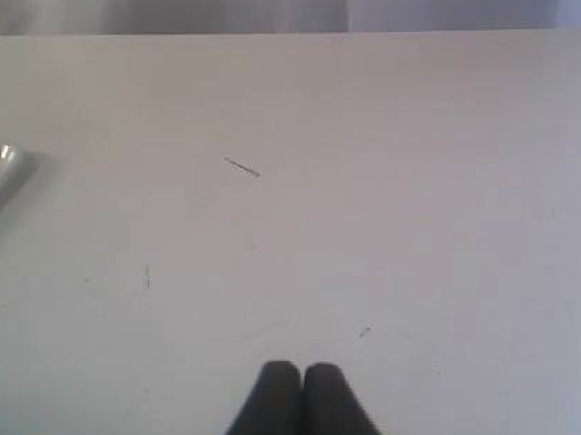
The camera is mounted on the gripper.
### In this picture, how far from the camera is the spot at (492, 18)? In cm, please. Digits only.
71.1

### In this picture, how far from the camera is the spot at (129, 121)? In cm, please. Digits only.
54.9

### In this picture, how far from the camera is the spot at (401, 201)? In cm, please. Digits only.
43.5

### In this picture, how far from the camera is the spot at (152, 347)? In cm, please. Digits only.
34.1

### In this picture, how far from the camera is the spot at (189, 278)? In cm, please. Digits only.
38.4

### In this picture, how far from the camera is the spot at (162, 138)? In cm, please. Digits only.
52.1

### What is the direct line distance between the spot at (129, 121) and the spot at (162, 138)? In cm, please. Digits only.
4.5

